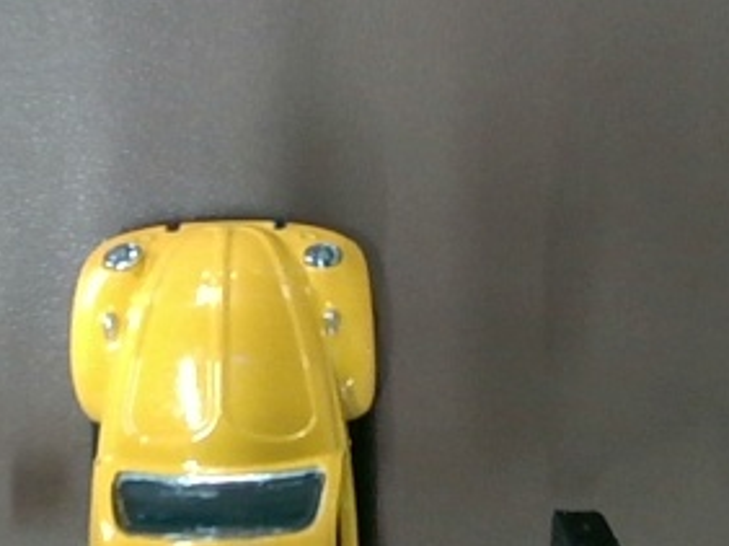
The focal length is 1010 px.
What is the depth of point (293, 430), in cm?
14.2
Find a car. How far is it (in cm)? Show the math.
Location: (226, 508)
Opposite edges: (91, 491), (355, 491)
Apparent size = 355 − 91 = 264 px
Actual size ≈ 3.8 cm
Depth = focal length × actual size / apparent size = 1010 × 3.8 / 264 = 14.5 cm
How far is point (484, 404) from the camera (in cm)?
17.5
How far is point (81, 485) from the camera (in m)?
0.173
